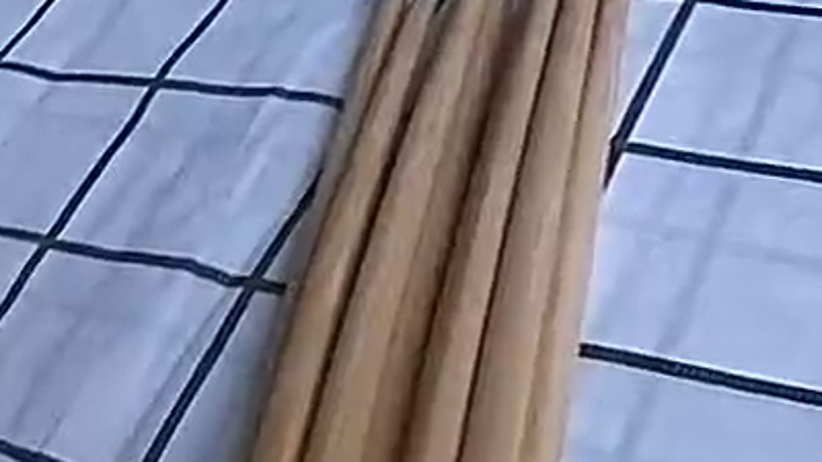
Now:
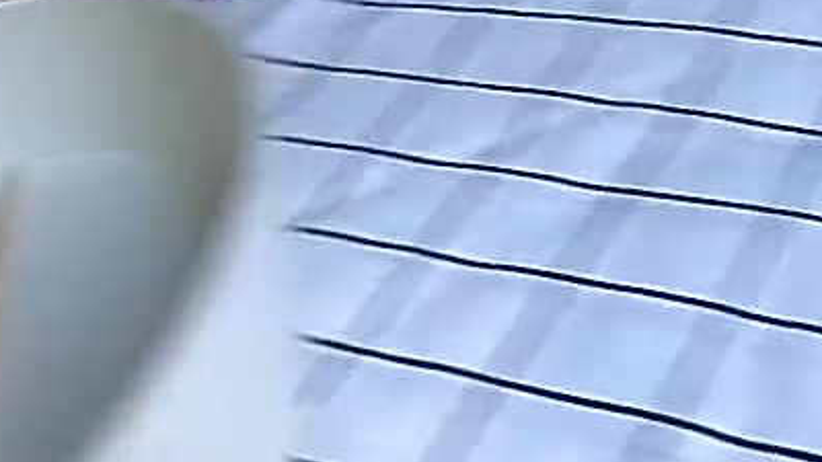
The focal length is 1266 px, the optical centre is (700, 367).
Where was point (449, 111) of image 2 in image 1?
out of view
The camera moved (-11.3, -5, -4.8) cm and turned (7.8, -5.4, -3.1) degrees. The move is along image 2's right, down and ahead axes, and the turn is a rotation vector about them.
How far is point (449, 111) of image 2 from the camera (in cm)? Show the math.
In image 1: out of view, so can't triangulate
Depth by eye ≈ 40.4 cm
